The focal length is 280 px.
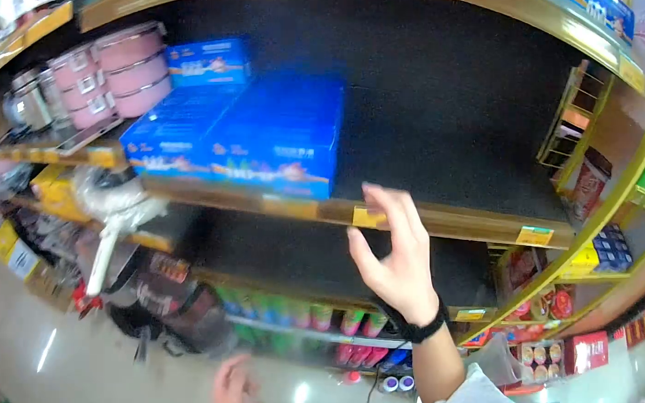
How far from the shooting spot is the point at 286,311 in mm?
900

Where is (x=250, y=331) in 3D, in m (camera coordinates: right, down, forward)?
(-0.302, 0.566, 1.102)

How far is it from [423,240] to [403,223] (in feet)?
0.12

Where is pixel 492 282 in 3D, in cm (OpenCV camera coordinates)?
(53.0, 24.5, 73.4)

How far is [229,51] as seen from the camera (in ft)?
1.56

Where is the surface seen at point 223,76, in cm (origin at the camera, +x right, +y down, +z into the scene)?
(-19.3, -25.4, 50.2)

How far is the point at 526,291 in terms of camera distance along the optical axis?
2.087 feet

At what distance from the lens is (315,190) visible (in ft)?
1.40

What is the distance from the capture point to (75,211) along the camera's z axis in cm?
50.2

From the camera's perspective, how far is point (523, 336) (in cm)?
102.6

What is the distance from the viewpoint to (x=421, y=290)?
0.28m

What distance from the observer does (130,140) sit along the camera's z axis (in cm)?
40.9

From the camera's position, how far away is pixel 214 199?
48.0cm
